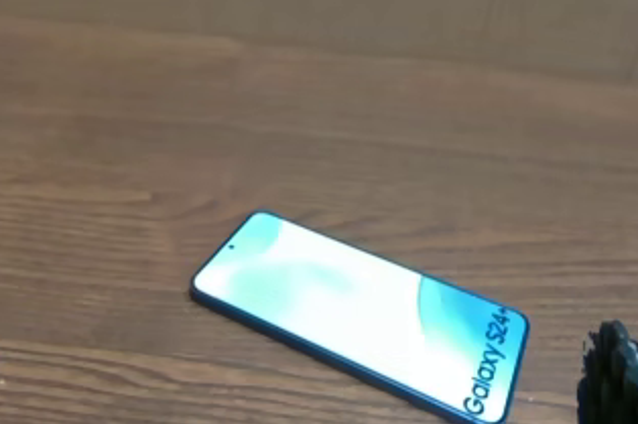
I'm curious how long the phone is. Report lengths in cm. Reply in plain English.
Maybe 15.7 cm.

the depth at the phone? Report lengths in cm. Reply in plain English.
Its depth is about 31.1 cm.

